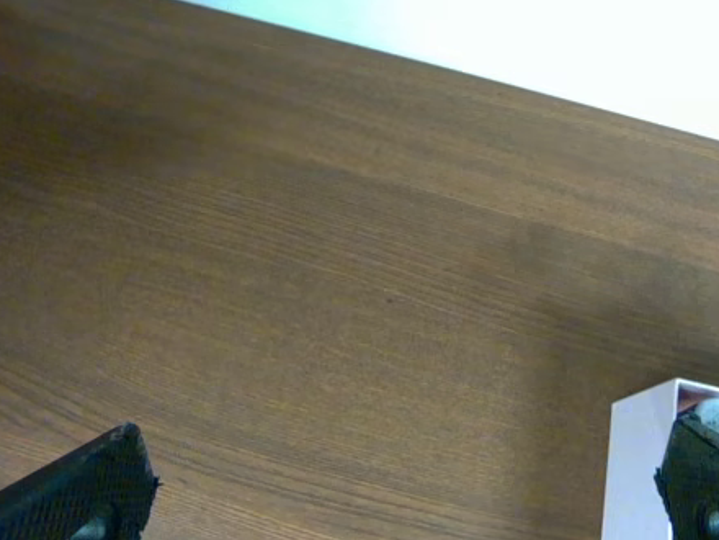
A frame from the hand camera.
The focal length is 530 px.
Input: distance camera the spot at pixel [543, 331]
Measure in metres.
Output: 0.416
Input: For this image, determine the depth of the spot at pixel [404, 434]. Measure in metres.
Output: 0.387
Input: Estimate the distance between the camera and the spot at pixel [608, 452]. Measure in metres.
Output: 0.376
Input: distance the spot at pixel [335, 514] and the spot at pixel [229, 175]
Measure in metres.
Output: 0.293
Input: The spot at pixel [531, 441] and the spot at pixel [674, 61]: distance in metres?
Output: 0.346
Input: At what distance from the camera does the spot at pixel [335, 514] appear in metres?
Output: 0.367
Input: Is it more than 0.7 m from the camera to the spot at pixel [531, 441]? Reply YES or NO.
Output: NO.
